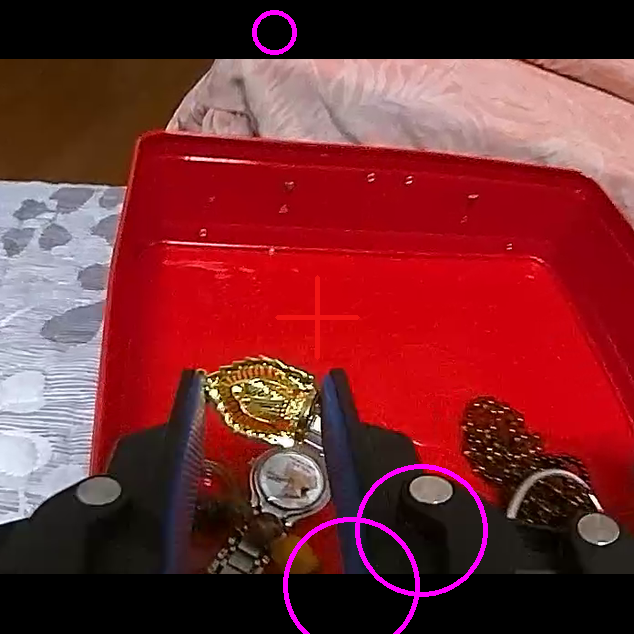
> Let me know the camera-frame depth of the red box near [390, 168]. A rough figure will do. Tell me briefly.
0.27 metres from the camera.
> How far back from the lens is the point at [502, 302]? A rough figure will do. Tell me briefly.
I'd say 0.30 metres.
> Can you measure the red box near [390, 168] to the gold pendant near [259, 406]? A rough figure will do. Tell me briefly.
Close to 0.18 metres.
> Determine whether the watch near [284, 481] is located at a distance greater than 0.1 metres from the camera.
yes
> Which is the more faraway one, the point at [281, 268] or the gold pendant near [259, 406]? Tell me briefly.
The point at [281, 268] is the farther one.
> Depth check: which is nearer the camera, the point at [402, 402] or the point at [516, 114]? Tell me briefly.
Looks like the point at [402, 402].
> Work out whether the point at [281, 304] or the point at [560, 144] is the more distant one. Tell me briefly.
The point at [560, 144], I'd say.
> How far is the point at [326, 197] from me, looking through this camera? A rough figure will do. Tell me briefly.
Somewhere near 0.27 metres.
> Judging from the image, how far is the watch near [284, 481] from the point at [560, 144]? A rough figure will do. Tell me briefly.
About 0.60 metres apart.
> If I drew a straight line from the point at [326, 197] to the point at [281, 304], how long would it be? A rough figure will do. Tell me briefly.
Somewhere around 0.06 metres.
